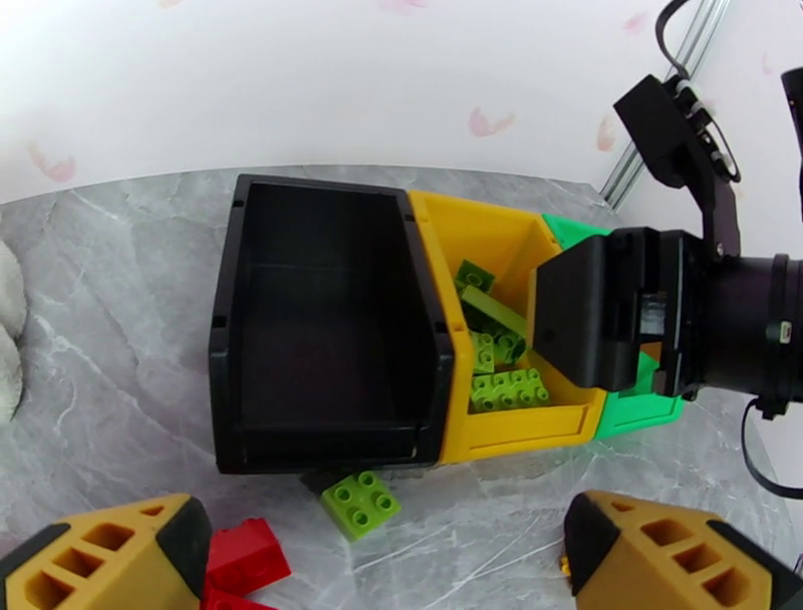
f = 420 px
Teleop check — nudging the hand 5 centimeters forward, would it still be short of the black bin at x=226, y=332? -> yes
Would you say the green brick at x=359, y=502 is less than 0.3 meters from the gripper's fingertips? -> yes
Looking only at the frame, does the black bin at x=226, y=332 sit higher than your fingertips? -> yes
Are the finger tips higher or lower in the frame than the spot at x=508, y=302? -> lower
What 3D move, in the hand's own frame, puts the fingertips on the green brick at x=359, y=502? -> left: 1.8 centimeters, down: 9.9 centimeters, forward: 8.1 centimeters
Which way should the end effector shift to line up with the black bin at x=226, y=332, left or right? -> left
